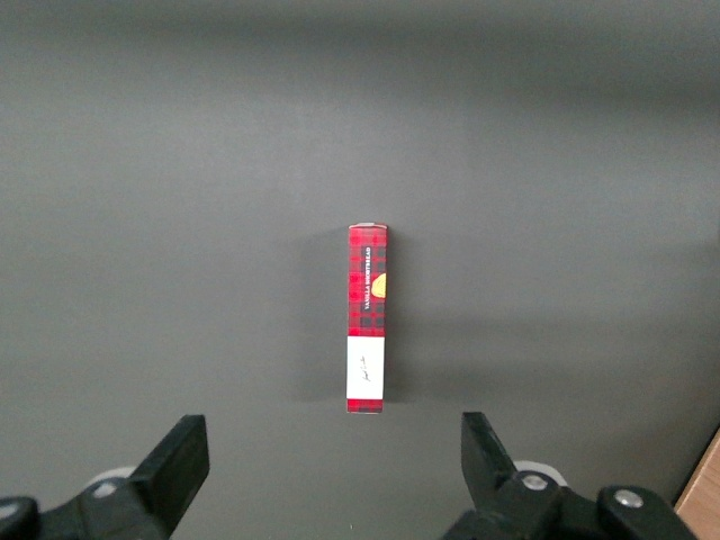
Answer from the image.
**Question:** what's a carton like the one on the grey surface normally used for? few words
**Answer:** packaging a product

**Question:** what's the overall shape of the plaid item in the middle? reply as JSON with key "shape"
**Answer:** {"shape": "long rectangular box"}

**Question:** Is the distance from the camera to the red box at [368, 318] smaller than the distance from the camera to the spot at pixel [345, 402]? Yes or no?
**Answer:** yes

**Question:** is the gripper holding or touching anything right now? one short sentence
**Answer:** No, the gripper isn't holding or touching anything.

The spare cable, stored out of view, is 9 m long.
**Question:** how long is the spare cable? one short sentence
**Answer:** The spare cable is 9 m long.

